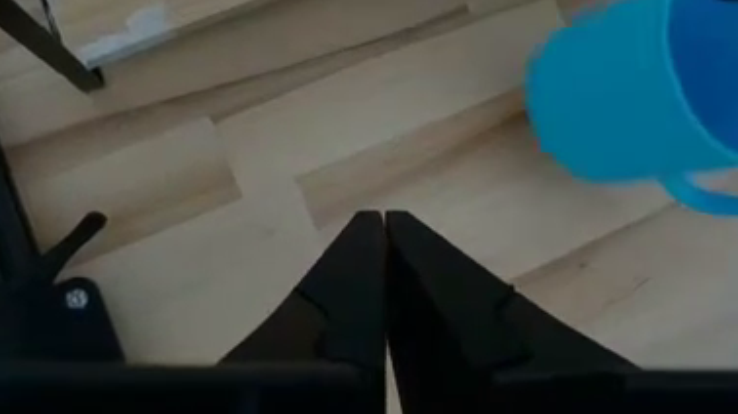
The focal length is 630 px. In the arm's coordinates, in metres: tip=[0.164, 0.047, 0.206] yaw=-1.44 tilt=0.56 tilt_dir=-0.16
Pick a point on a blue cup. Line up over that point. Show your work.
Blue cup: pixel (670, 86)
Where the gripper would land: (274, 251)
Gap right in the image ~ 0.133 m
Gap up in the image ~ 0.057 m
Image right, in the arm's axes = (cos(yaw), sin(yaw)) = (cos(-1.44), sin(-1.44)) = (0.130, -0.991)
Image up, in the arm's axes = (-sin(yaw), cos(yaw)) = (0.991, 0.130)
Move = gap right * image right + gap up * image up = 0.133 * (0.130, -0.991) + 0.057 * (0.991, 0.130) = (0.074, -0.124) m
New position = tip + move = (0.164, 0.047) + (0.074, -0.124) = (0.238, -0.077) m
Length of the move = sqrt(0.074**2 + (-0.124)**2) = 0.144 m
Lined up before moving (within 0.02 m)? 0.144 >= 0.02, so no
